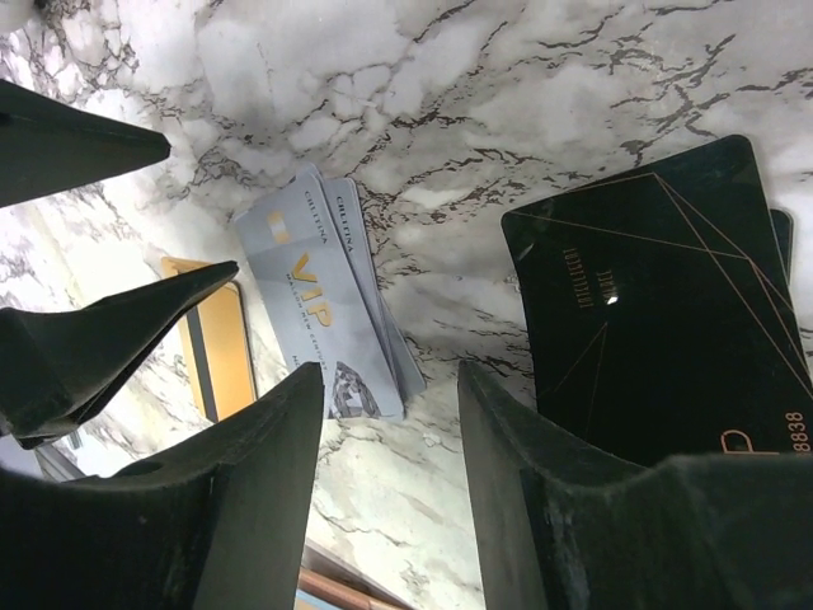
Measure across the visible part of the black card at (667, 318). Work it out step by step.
Real size: about 5.7 cm
Edge pixels: (532, 351), (786, 290)
Apparent size = sqrt((786 - 532)^2 + (351 - 290)^2) = 261 px
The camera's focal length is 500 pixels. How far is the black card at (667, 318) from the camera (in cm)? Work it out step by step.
Depth = focal length * real size / apparent size = 500 * 5.7 / 261 = 10.9 cm
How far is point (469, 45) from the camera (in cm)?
12.0
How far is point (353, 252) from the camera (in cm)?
16.3
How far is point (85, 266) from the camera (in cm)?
32.3
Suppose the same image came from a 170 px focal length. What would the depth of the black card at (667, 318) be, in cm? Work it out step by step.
Depth = focal length * real size / apparent size = 170 * 5.7 / 261 = 3.7 cm
